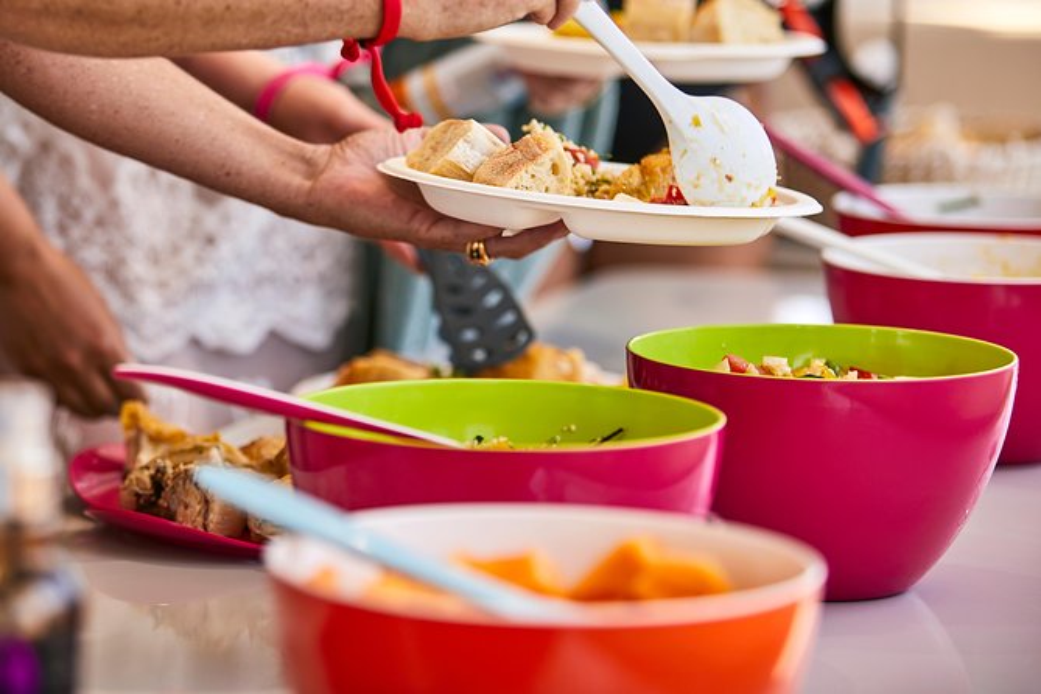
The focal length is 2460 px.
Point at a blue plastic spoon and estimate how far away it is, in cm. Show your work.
Pixel: (375, 546)
Opposite edges: (198, 472), (571, 621)
Size in the image = sqrt((571 - 198)^2 + (621 - 472)^2) = 402 px
Physical size: about 17.5 cm
Depth = focal length * physical size / size in the image = 2460 * 17.5 / 402 = 107.1 cm
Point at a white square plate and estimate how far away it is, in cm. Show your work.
Pixel: (602, 210)
Opposite edges: (378, 167), (814, 213)
Size in the image = sqrt((814 - 378)^2 + (213 - 167)^2) = 438 px
Physical size: about 27.2 cm
Depth = focal length * physical size / size in the image = 2460 * 27.2 / 438 = 152.8 cm
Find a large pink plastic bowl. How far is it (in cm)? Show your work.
Pixel: (525, 472)
Opposite edges: (288, 441), (718, 447)
Size in the image = sqrt((718 - 288)^2 + (447 - 441)^2) = 430 px
Physical size: about 22.6 cm
Depth = focal length * physical size / size in the image = 2460 * 22.6 / 430 = 129.3 cm
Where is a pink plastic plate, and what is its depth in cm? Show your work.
Pixel: (106, 506)
Opposite edges: (69, 467), (255, 557)
Size in the image = sqrt((255 - 69)^2 + (557 - 467)^2) = 207 px
Physical size: about 13.6 cm
Depth = focal length * physical size / size in the image = 2460 * 13.6 / 207 = 161.6 cm
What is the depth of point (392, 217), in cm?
174.3
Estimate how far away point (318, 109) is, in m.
2.09
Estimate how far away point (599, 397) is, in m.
1.42
